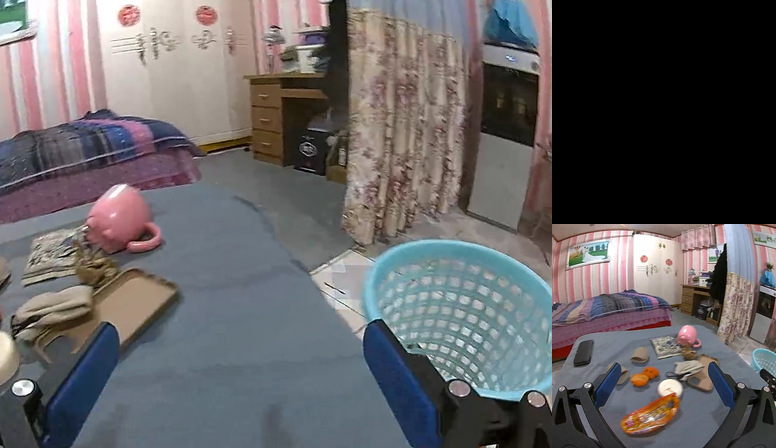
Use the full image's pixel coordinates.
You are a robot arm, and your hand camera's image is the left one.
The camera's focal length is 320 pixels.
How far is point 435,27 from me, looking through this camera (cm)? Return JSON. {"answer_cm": 108.8}
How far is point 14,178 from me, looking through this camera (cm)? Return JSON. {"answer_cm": 89.7}
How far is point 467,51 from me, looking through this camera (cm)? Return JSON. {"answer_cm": 152.9}
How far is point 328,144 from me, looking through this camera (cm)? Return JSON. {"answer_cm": 216.7}
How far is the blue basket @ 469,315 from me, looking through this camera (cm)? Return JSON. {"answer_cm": 37.5}
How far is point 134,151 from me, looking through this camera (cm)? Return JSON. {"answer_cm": 118.6}
